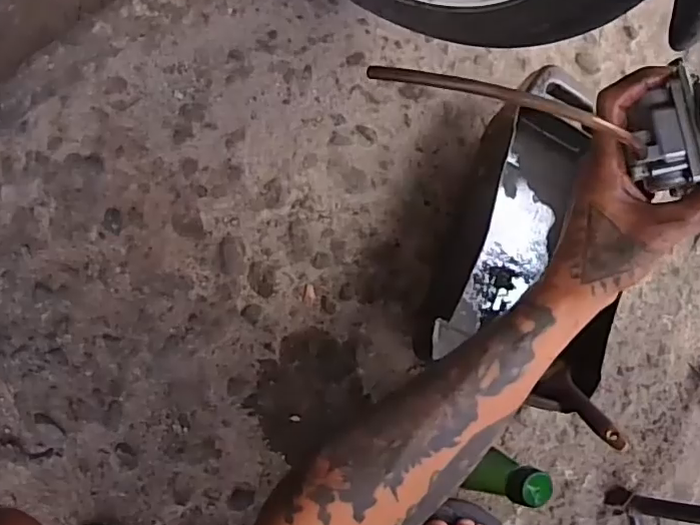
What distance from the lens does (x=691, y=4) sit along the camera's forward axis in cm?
28.1

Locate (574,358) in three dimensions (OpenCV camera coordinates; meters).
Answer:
(0.214, 0.098, 0.577)

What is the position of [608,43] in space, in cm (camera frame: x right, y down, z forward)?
(32.2, -27.8, 69.7)

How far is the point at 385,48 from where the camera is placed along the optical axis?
63.5 centimetres

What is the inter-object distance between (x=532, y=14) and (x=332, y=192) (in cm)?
28.1

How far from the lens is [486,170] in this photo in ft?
1.868

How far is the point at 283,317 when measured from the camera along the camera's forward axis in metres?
0.600

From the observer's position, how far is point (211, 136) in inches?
23.19

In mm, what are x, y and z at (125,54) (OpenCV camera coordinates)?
(-235, -183, 563)

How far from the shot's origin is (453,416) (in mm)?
335

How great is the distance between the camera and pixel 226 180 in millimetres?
592

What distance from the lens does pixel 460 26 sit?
48.4 centimetres

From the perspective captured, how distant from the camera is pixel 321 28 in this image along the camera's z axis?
0.620m

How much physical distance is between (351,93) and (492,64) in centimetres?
17.4
